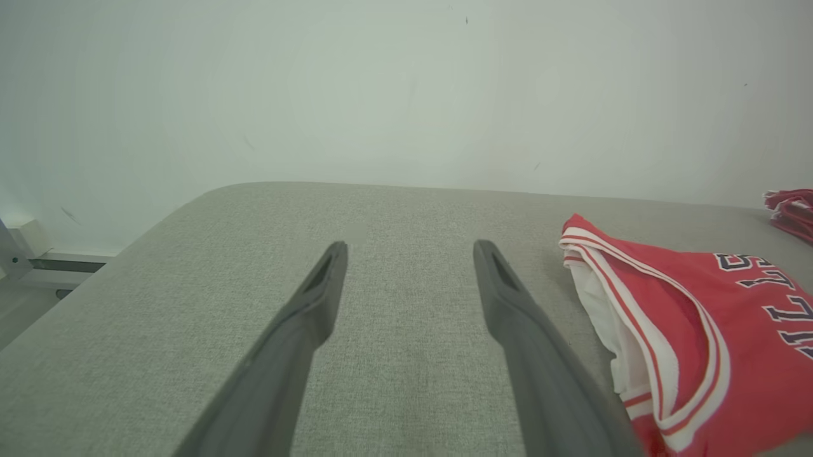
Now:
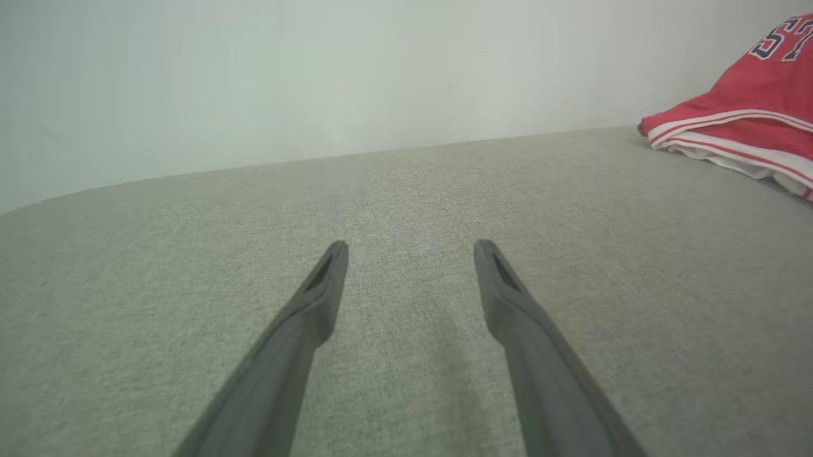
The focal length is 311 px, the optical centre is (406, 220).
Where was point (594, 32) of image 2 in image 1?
[645, 122]
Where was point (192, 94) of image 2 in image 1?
[341, 130]
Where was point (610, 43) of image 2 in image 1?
[660, 132]
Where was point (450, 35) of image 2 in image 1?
[524, 114]
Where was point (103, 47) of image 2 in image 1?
[296, 94]
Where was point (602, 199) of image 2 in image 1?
hidden
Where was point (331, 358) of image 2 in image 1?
[434, 279]
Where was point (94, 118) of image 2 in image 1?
[276, 135]
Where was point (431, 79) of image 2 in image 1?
[505, 142]
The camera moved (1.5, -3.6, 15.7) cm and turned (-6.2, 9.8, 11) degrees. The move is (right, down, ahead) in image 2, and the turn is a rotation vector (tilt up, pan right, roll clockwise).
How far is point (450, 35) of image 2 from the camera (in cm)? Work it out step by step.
Match in image 1: (524, 114)
Lens distortion: small
With the camera's turn undone = (524, 114) rotated by (6.2, -9.8, -11) degrees = (445, 65)
Shift in y = 65 − 35 = 30 px
Pixels from centre = 65 − 220 = -155 px
Depth = (focal length × move down − pixels from centre × move ahead) / shift = (311 × (-3.6) − (-155) × 15.7) / 30 = (-1119.6 − (-2433.5)) / 30 = 1313.9 / 30 = 43.8 cm
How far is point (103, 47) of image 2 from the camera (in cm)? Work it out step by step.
Match in image 1: (296, 94)
Lens distortion: too large to triangulate
Depth by eye ≈ 34.4 cm
